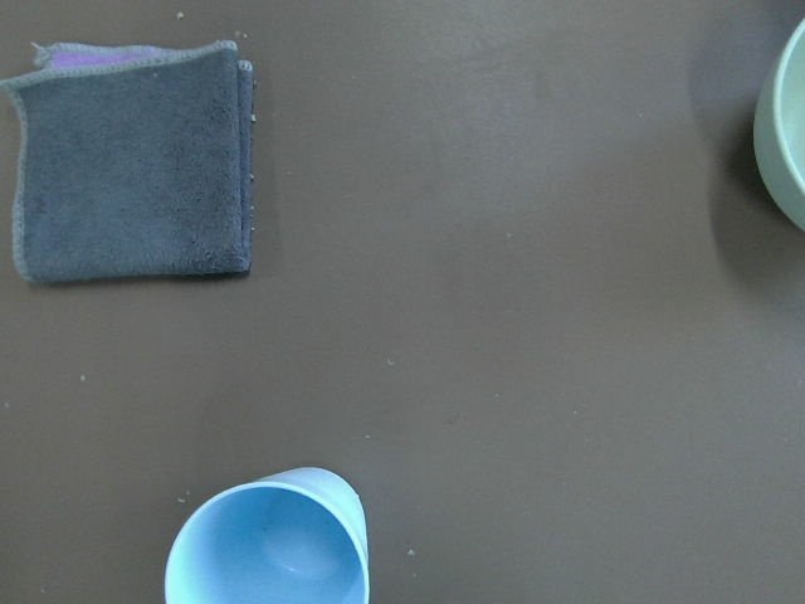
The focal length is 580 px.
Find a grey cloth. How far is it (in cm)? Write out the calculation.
Location: (135, 183)
Edges: (20, 165), (249, 152)
Size in pixels = √((249 − 20)² + (165 − 152)²) = 229 px
Actual size ≈ 12.6 cm
Depth = focal length × actual size ÷ size in pixels = 580 × 12.6 ÷ 229 = 31.9 cm
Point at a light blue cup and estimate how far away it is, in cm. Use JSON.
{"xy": [281, 537], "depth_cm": 29.9}
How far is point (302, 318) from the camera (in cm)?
31.0
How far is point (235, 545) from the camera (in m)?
0.274
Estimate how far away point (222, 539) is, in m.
0.259
